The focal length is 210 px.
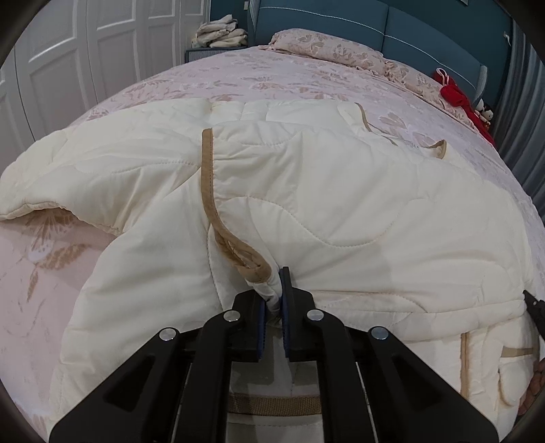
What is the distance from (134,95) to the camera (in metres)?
0.295

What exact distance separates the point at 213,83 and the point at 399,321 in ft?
1.521

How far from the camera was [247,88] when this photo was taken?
34.0 centimetres

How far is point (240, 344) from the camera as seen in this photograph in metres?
0.063

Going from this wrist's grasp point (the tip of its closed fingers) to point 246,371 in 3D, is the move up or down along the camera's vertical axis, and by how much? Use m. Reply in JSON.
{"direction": "down", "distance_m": 0.035}

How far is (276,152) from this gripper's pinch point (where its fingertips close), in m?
0.082

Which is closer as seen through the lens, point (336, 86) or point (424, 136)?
point (424, 136)

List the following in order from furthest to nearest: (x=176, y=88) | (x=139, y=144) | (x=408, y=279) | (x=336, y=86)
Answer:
1. (x=336, y=86)
2. (x=176, y=88)
3. (x=139, y=144)
4. (x=408, y=279)

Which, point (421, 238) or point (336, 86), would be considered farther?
point (336, 86)

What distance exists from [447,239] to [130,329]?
0.234 metres

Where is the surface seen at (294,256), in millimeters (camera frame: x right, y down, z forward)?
(12, 20, 119)

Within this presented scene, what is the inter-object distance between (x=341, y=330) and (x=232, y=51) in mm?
1095

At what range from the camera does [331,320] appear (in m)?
0.071

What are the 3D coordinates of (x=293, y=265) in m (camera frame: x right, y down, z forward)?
(0.012, 0.025, 0.117)

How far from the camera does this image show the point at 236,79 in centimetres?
37.9

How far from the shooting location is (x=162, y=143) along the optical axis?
14.3 centimetres

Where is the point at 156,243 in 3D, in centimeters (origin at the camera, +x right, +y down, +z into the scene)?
(-6.6, 1.2, 10.6)

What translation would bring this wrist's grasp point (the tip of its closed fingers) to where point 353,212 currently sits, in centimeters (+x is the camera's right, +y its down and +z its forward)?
(5.4, -4.1, 0.2)

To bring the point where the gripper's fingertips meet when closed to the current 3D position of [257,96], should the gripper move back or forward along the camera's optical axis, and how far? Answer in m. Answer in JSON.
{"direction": "forward", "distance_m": 0.180}

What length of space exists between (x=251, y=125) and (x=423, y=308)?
0.601 feet

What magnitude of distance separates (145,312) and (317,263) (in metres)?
0.102

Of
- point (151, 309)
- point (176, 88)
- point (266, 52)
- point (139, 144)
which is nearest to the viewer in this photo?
point (151, 309)

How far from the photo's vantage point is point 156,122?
16.3cm

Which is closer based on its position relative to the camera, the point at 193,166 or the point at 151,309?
the point at 151,309

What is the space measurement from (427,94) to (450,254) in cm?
125.4

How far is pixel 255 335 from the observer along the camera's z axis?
0.068 m

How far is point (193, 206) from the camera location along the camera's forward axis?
12.0cm
